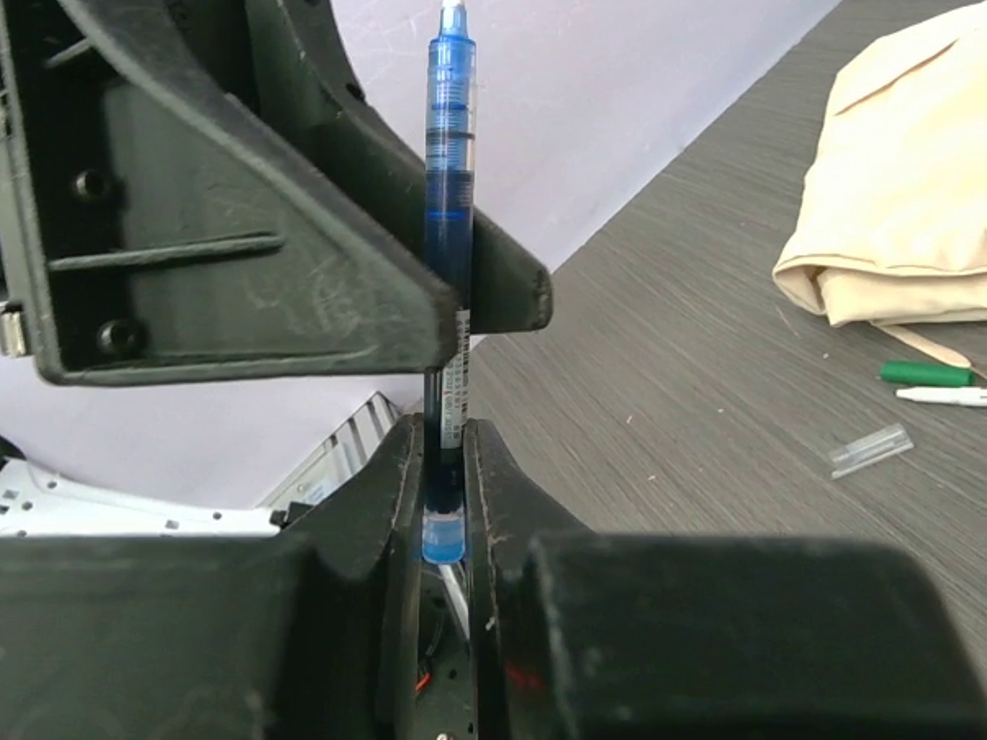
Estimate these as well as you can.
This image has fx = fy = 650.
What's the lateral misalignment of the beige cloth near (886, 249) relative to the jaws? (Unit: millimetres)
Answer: Best guess: 251 millimetres to the right.
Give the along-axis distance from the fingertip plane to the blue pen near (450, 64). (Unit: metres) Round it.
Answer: Around 0.04 metres forward.
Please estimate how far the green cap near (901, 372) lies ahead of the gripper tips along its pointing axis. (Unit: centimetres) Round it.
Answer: That'd be 14 centimetres.
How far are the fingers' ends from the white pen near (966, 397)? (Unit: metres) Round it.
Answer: Around 0.33 metres to the white pen near (966, 397).
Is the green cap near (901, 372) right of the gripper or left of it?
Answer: The answer is right.
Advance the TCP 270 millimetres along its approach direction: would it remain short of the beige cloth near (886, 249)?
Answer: No.
